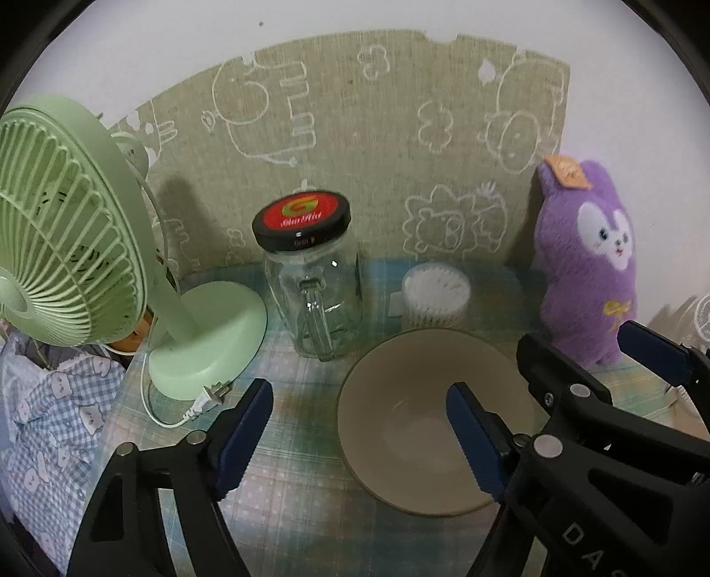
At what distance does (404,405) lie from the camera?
187 mm

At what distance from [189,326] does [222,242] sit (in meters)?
0.135

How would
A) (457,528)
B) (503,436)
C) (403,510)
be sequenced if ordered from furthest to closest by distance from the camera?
(457,528)
(403,510)
(503,436)

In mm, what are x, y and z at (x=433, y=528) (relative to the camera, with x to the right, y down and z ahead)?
(56, 162, 148)

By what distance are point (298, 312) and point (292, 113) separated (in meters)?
0.198

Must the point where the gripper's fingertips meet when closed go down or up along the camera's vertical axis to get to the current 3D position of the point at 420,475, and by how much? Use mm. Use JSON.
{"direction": "down", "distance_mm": 67}

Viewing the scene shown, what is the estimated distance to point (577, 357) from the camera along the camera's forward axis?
199 millimetres

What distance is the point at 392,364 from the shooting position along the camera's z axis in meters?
0.184

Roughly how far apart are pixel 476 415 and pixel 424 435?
107mm

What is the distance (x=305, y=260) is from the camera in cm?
17.6

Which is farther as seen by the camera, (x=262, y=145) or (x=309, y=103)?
(x=262, y=145)

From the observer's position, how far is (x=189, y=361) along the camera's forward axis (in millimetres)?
249

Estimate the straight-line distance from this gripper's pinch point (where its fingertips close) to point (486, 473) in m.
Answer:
0.077

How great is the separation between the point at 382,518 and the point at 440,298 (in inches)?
6.97

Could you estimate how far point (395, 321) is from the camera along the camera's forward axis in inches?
11.22

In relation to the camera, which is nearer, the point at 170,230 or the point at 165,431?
the point at 165,431

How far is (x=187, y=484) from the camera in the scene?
0.168 feet

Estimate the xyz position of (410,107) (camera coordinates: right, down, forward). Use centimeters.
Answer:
(5.0, -19.1, 20.2)

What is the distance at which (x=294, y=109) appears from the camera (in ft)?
0.691

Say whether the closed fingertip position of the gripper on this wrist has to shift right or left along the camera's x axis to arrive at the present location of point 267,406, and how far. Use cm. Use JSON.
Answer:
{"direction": "left", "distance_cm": 3.8}

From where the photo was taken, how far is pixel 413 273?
22.6 cm

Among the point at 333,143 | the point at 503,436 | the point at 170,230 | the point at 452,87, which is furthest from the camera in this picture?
the point at 170,230

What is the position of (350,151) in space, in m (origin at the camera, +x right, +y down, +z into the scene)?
(-0.008, -0.160, 0.243)

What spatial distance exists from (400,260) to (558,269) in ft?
0.627

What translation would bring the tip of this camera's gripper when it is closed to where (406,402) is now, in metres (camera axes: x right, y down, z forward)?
(0.035, 0.033, 0.057)

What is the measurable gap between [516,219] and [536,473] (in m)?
0.309

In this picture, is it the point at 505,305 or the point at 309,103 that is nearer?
the point at 309,103
